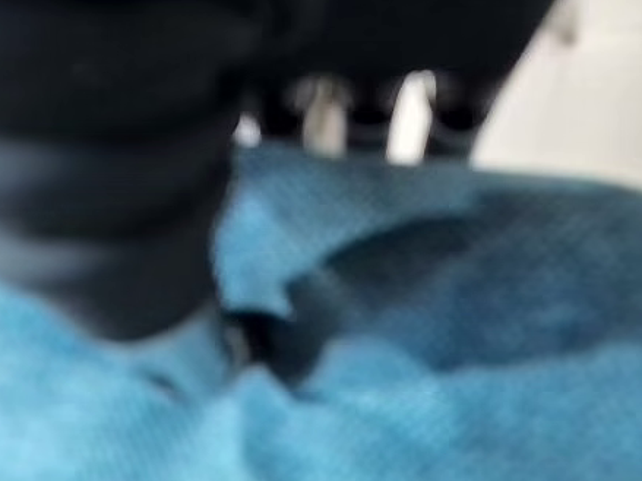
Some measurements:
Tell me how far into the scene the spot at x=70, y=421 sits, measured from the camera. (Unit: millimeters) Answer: ~108mm
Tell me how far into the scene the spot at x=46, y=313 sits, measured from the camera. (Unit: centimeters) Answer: ~11.6cm
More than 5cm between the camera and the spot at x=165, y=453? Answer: yes
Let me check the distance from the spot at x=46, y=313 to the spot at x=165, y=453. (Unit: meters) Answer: ~0.047m
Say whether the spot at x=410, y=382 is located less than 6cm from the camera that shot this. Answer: no
